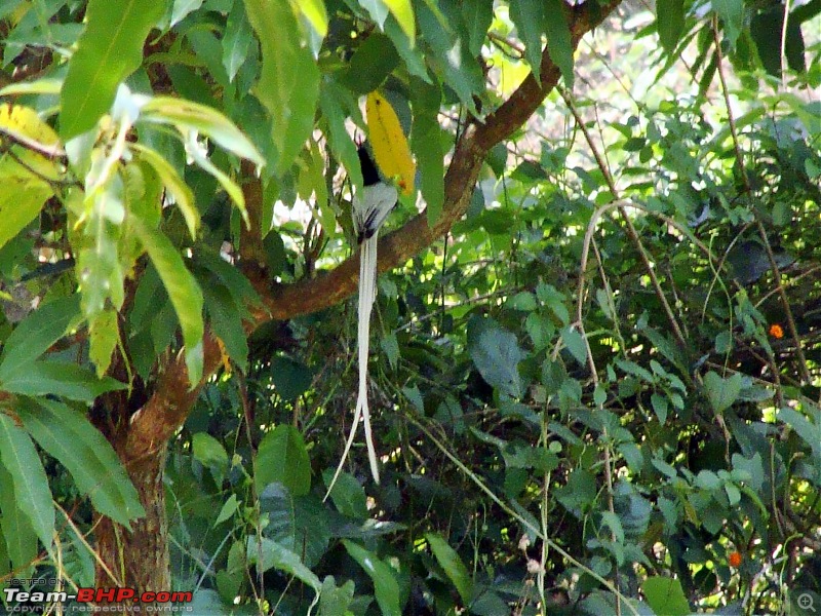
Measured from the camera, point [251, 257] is 5 ft away.
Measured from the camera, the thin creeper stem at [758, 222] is 6 ft away.
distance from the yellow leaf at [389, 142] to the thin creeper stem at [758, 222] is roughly 2 ft
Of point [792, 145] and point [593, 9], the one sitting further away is point [792, 145].
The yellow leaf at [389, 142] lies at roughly 5 ft from the camera.
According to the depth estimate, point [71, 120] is 3 ft from the camera.
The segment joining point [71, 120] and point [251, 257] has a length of 2 ft.
